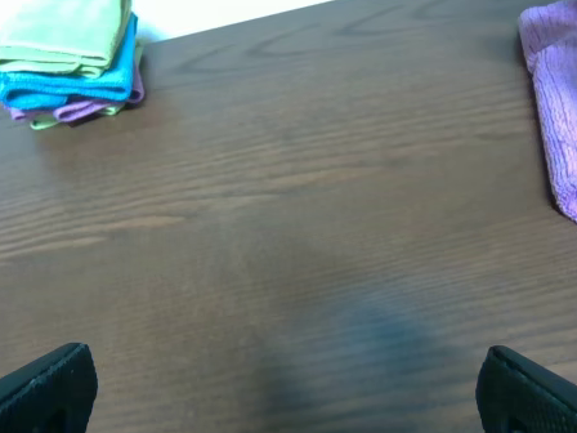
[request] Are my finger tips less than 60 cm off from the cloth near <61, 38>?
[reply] Yes
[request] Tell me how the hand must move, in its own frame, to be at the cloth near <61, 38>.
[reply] Left 20.5 cm, then up 5.3 cm, then forward 34.5 cm
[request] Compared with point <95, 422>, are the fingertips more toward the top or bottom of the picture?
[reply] Top
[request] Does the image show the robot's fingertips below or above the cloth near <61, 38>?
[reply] Below
